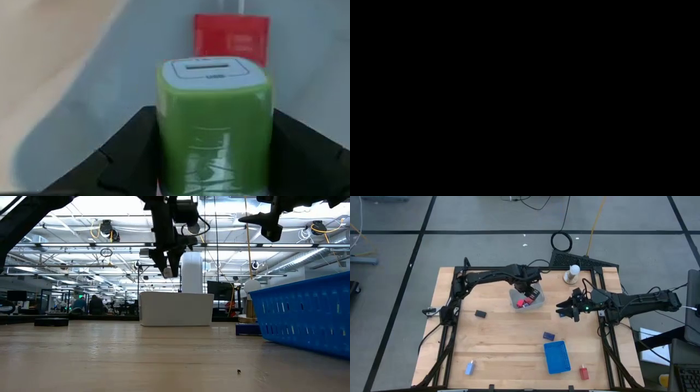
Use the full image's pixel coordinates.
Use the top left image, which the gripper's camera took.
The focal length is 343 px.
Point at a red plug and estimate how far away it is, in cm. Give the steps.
Position in the image: (230, 35)
Edge pixels: (194, 24), (268, 30)
Size in the image = √((268 - 194)² + (30 - 24)²) = 74 px
Actual size ≈ 4.6 cm
Depth = focal length × actual size / size in the image = 343 × 4.6 / 74 = 21.3 cm
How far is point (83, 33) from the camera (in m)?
0.236
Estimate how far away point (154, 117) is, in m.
0.095
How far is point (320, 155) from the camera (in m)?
0.071
